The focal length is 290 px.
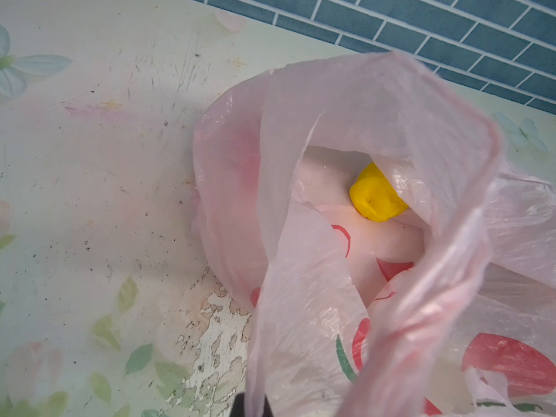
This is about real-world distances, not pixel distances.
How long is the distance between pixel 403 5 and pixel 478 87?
0.27m

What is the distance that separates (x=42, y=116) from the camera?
1.017ft

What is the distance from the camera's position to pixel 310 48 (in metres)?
0.55

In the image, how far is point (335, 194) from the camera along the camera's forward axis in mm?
396

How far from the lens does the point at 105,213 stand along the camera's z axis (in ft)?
0.92

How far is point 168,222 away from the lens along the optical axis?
30.0 centimetres

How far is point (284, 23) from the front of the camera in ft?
1.87

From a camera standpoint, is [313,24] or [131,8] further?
[313,24]

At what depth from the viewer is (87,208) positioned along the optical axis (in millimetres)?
278

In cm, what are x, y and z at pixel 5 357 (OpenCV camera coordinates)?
(-21.4, 10.9, 20.0)

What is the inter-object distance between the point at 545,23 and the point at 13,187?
0.85 meters

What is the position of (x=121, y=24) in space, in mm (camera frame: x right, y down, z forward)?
(-226, -244, 421)

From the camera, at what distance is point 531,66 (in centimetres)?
67.1

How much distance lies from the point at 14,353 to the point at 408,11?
70.3 cm

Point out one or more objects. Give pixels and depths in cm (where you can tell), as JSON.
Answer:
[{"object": "plastic bag", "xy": [363, 140]}, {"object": "tabletop", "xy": [23, 153], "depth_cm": 28.3}]

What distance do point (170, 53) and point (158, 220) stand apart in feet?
0.83

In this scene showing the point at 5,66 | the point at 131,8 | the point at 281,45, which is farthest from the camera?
the point at 281,45

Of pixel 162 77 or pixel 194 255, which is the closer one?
pixel 194 255
